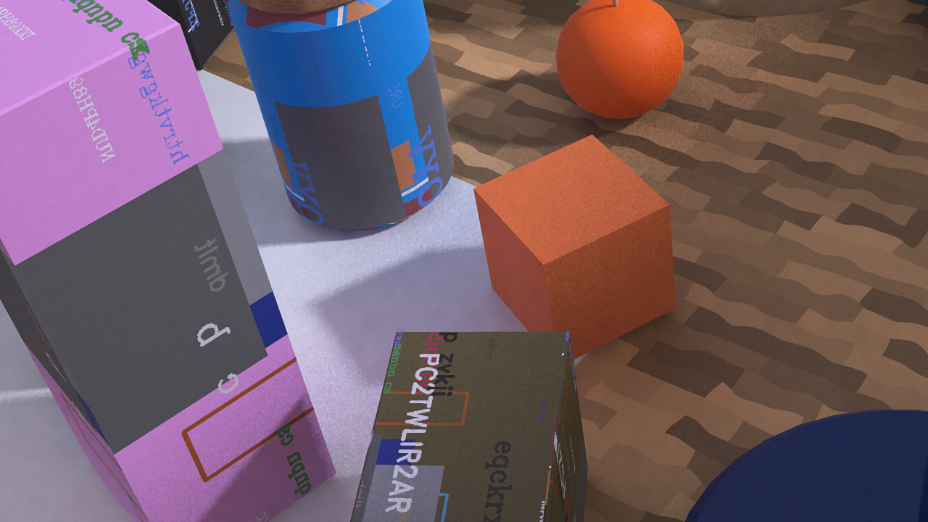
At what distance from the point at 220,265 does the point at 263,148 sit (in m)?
0.25

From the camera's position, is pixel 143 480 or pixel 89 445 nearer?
pixel 143 480

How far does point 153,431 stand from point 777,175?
0.30 metres

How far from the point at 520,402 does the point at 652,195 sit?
0.12m

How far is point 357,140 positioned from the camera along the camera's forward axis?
54.4 cm

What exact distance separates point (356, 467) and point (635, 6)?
25.2 centimetres

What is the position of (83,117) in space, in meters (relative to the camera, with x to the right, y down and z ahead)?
(-0.102, -0.038, 0.345)

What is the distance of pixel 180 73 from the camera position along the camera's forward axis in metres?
0.36

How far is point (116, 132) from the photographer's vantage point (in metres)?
0.35

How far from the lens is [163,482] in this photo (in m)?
0.43

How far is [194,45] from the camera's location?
697 mm

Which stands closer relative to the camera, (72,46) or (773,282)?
(72,46)

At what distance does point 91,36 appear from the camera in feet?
1.15

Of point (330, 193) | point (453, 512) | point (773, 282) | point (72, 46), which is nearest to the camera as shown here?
point (72, 46)

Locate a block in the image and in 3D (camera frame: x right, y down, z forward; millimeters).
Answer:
[578, 245], at (42, -6, 474)

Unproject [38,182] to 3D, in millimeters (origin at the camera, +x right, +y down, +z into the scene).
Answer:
(-114, -21, 346)

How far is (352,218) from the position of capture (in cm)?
57.3

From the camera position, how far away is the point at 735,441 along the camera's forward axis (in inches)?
18.43
